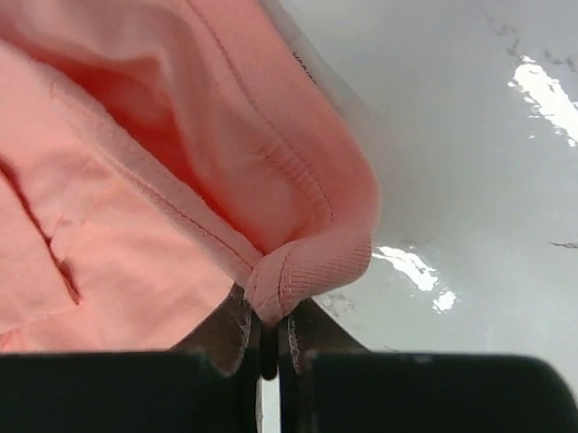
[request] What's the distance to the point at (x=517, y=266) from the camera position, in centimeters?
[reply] 14.0 cm
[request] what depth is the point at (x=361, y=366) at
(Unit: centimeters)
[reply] 3.4 cm
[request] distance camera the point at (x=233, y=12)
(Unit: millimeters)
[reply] 133 mm
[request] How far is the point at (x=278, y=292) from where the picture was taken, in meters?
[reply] 0.110 m
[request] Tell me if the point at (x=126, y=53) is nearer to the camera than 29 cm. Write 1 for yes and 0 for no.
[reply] 1
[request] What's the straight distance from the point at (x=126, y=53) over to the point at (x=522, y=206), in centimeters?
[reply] 14.0 cm
